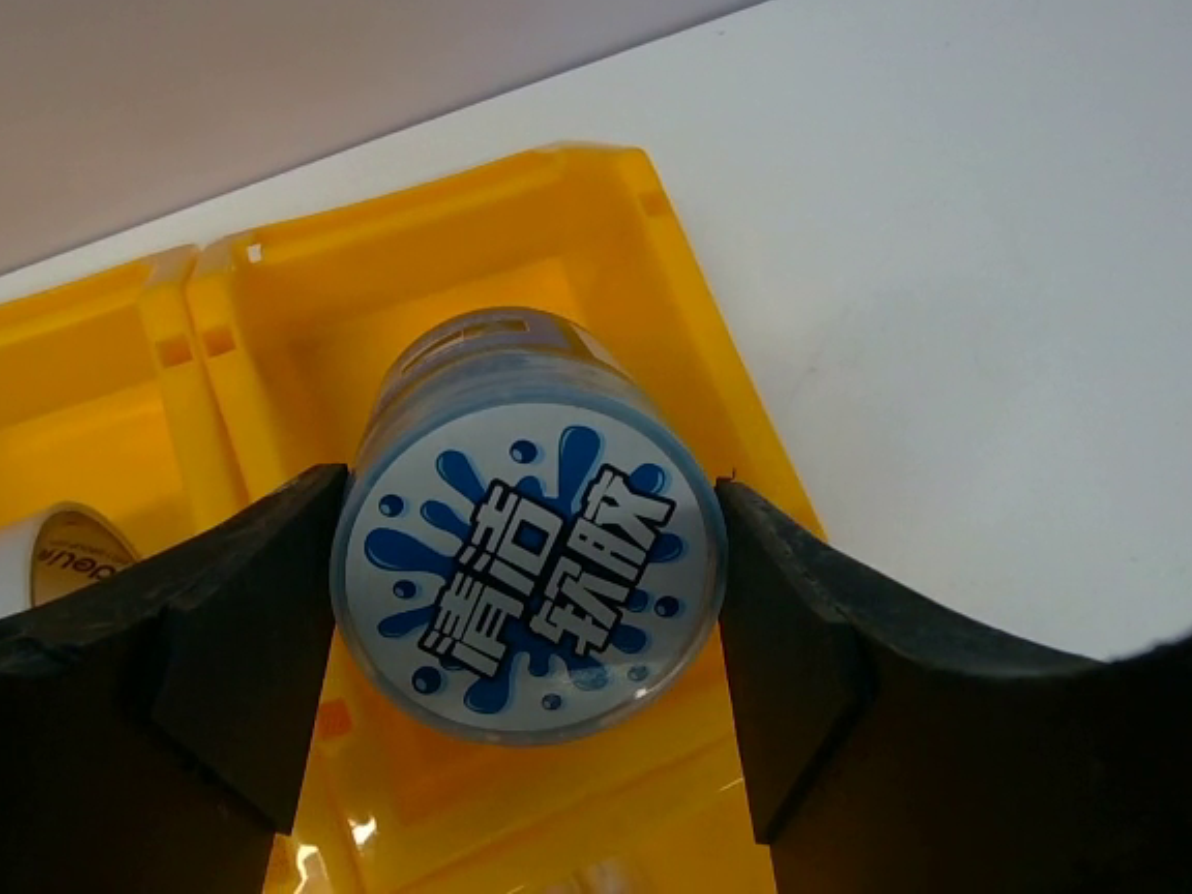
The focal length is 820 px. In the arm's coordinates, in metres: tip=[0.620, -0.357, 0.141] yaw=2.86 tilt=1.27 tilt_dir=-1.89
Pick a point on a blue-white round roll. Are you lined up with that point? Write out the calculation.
Blue-white round roll: at (530, 594)
Going straight down, the gripper lands at: (529, 495)
Offset right in the image ≈ 0.000 m
Offset up in the image ≈ -0.021 m
Image right, in the arm's axes = (cos(yaw), sin(yaw)) = (cos(2.86), sin(2.86)) = (-0.961, 0.278)
Image up, in the arm's axes = (-sin(yaw), cos(yaw)) = (-0.278, -0.961)
Move = offset right · image right + offset up · image up = 0.000 · (-0.961, 0.278) + (-0.021) · (-0.278, -0.961) = (0.006, 0.020) m
Goal = tip + move = (0.620, -0.357) + (0.006, 0.020) = (0.626, -0.337) m
Distance to move = √(0.006² + 0.020²) = 0.021 m
Lined up (within 0.02 m)? 0.021 ≥ 0.02, so no
